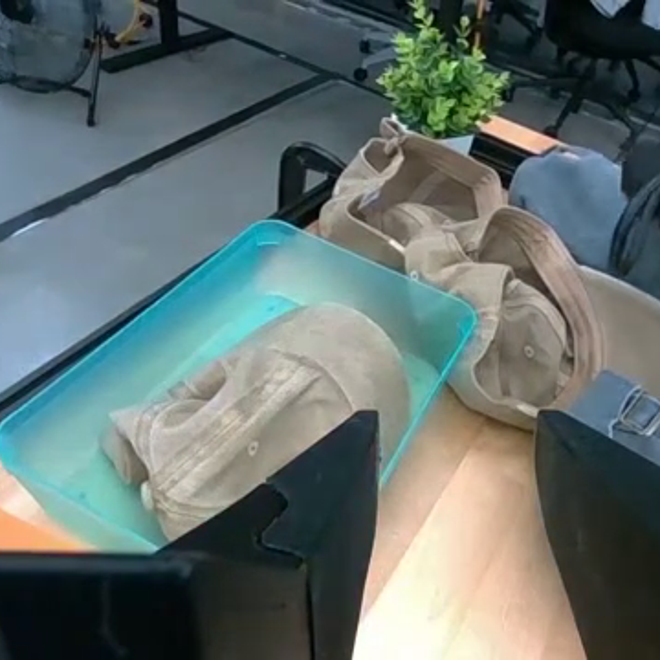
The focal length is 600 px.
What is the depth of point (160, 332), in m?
0.41
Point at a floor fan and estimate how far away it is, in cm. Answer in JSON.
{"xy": [35, 39], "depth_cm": 221.1}
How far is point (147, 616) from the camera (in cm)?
3.5
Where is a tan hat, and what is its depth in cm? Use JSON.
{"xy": [197, 446], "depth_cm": 30.2}
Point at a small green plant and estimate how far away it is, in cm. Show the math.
Position in the image: (442, 88)
Opposite edges: (397, 56), (501, 98)
Apparent size = sqrt((501 - 397)^2 + (98 - 56)^2) = 112 px
Actual size: about 11.3 cm
Depth = focal length * actual size / apparent size = 600 * 11.3 / 112 = 60.5 cm
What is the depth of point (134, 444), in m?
0.33
